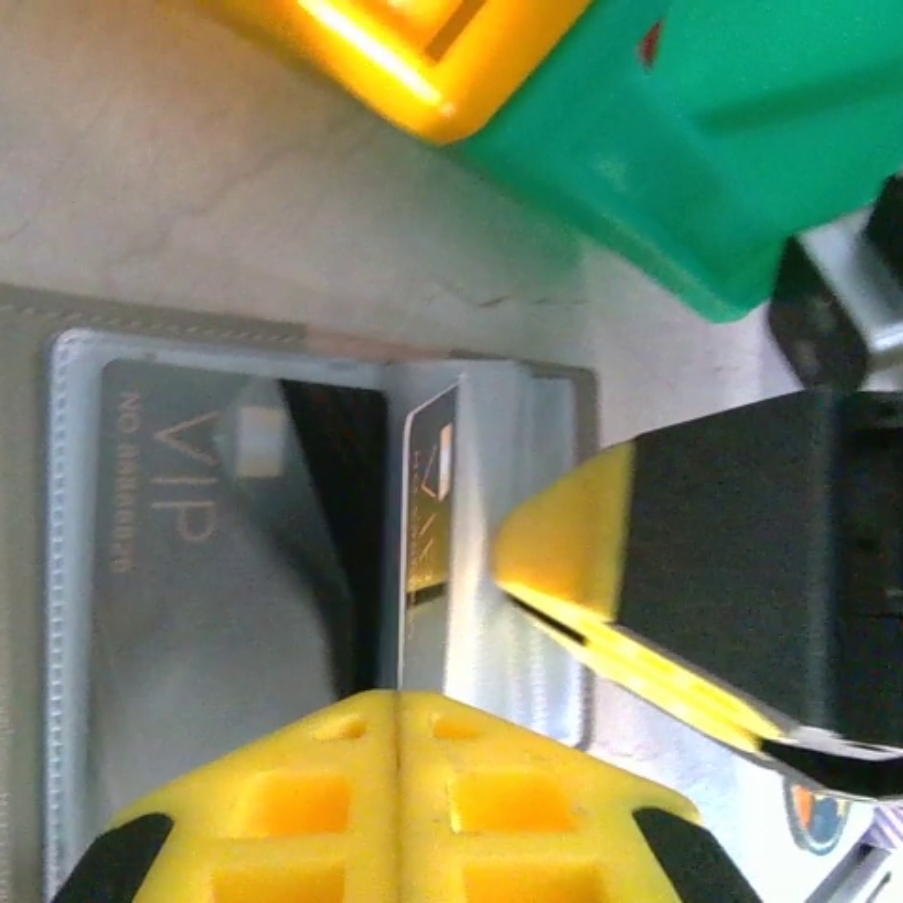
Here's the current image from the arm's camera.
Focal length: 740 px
In a mirrored, selfie-style preview of this shot, which way from the dark VIP card at [205, 567] is the credit card at [435, 497]: left or right?
Options: right | left
-> left
Which side of the credit card at [435, 497], right or left from the camera's view, can a gripper come in from sideways with no risk of bumping the dark VIP card at [205, 567]?
Options: left | right
-> right
